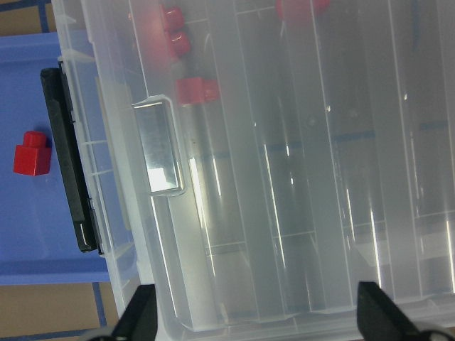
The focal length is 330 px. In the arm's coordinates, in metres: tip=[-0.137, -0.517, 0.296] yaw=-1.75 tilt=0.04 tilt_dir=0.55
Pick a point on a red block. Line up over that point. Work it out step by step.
Red block: pixel (32, 155)
Going straight down, the gripper lands at: (246, 195)
Error right in the picture ≈ -0.278 m
Error up in the picture ≈ 0.060 m
Picture right, in the arm's axes = (cos(yaw), sin(yaw)) = (cos(-1.75), sin(-1.75)) = (-0.178, -0.984)
Picture up, in the arm's axes = (-sin(yaw), cos(yaw)) = (0.984, -0.178)
Move = error right × picture right + error up × picture up = -0.278 × (-0.178, -0.984) + 0.060 × (0.984, -0.178) = (0.109, 0.263) m
New position = tip + move = (-0.137, -0.517) + (0.109, 0.263) = (-0.028, -0.254) m
Distance to move = √(0.109² + 0.263²) = 0.285 m
Lined up already (within 0.02 m)? 0.285 ≥ 0.02, so no
